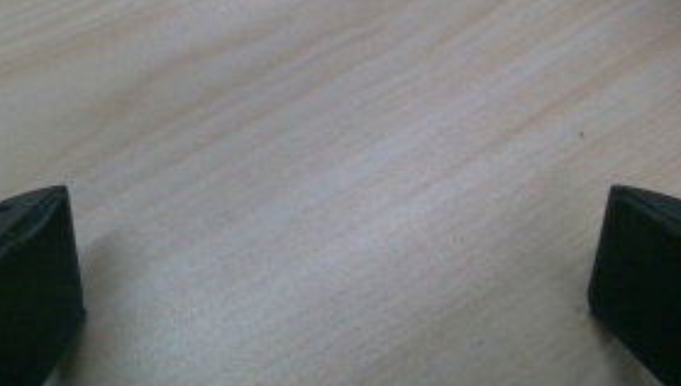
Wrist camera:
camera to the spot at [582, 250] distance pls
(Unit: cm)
~10.8 cm
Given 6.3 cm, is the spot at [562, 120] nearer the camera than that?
No
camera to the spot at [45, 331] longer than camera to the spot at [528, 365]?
No
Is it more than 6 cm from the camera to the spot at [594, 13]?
Yes
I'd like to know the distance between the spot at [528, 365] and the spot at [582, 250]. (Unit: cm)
~2.6 cm
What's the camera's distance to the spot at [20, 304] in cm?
~6.3 cm
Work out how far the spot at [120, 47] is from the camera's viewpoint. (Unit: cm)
~11.7 cm
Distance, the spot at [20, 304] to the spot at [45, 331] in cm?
~0.7 cm
